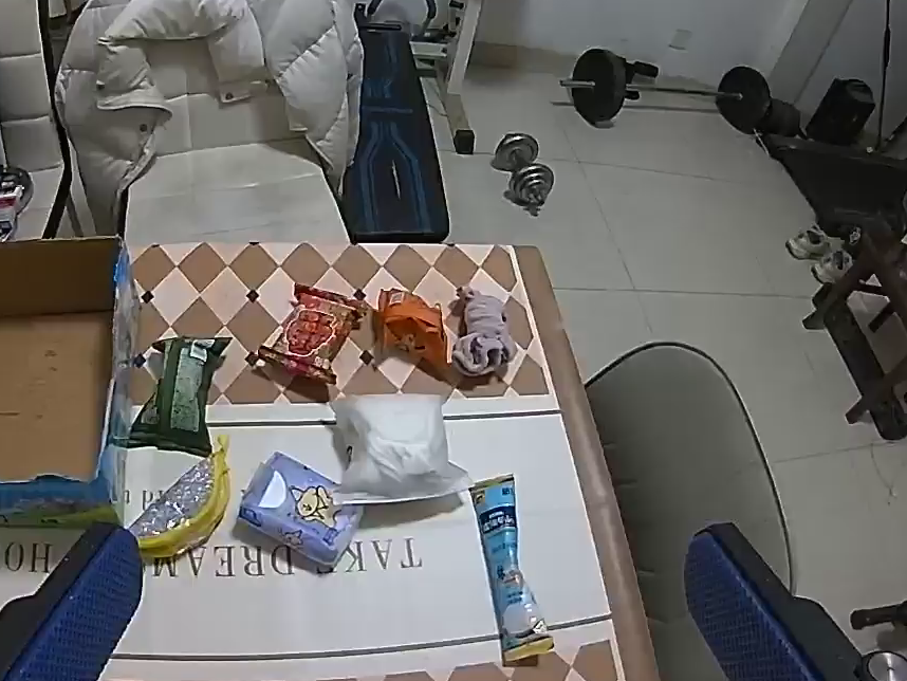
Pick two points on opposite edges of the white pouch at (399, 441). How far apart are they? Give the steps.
Actual size ~ 11.5 cm
Endpoints: (398, 394), (402, 500)
Size in the image = sqrt((402 - 398)**2 + (500 - 394)**2) = 106 px
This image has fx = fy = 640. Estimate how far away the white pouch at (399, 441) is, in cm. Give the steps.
Distance from the camera = focal length * actual size / size in the image = 640 * 11.5 / 106 = 69.4 cm
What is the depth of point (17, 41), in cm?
107.1
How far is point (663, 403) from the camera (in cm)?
70.6
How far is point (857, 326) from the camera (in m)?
1.90
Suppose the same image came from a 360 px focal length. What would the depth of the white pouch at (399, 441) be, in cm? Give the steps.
Distance from the camera = focal length * actual size / size in the image = 360 * 11.5 / 106 = 39.1 cm
